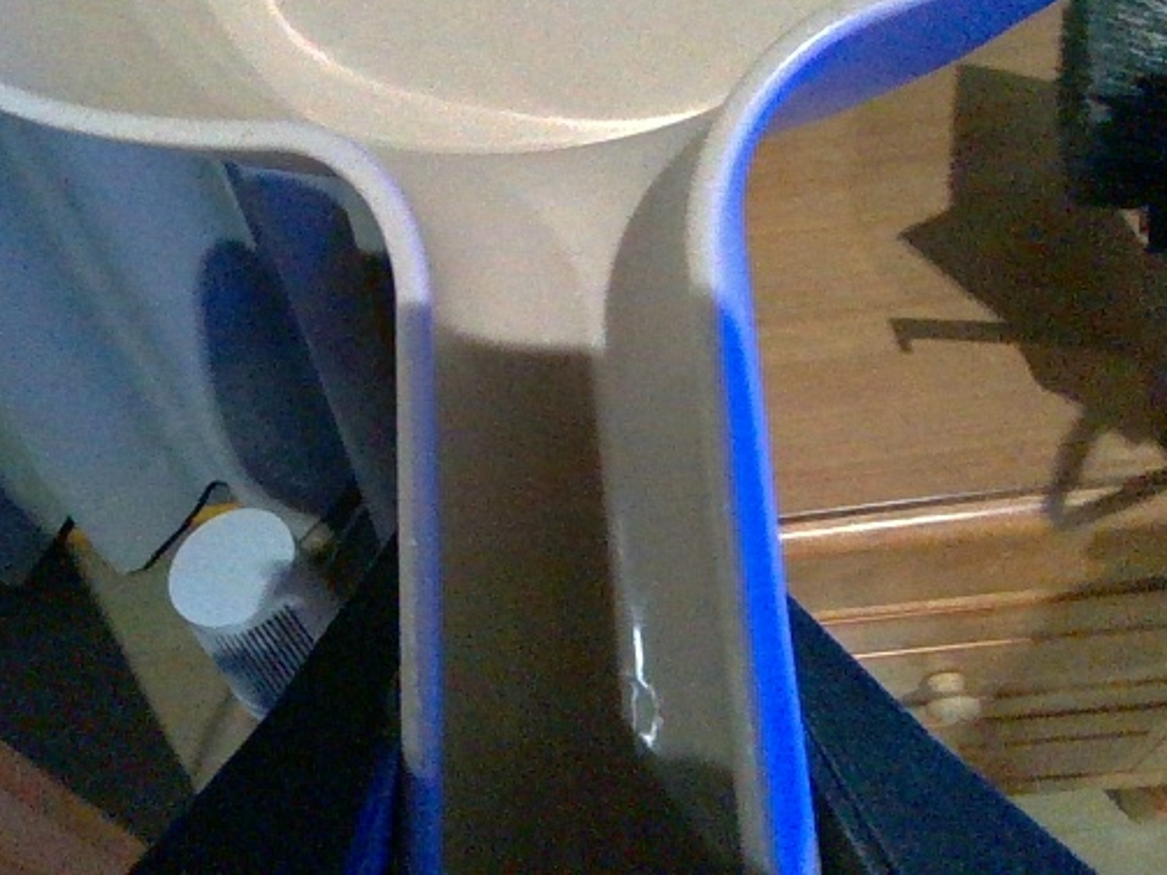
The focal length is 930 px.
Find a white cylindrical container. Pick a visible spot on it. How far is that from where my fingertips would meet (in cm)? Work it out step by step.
Where the fingertips would meet: pixel (555, 526), depth ≈ 10.2 cm
White cylindrical container: pixel (251, 597), depth ≈ 75.0 cm
Forward = object depth − fingertip depth = 75.0 − 10.2 = 64.8 cm
Right of the fingertips ≈ -18.9 cm
Down from the fingertips ≈ 19.5 cm
Straight-line distance = √(forward² + right² + down²) = √(64.8² + (-18.9)² + 19.5²) = 70.3 cm
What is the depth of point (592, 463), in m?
0.090
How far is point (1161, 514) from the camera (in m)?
0.345
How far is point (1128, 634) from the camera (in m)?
0.421
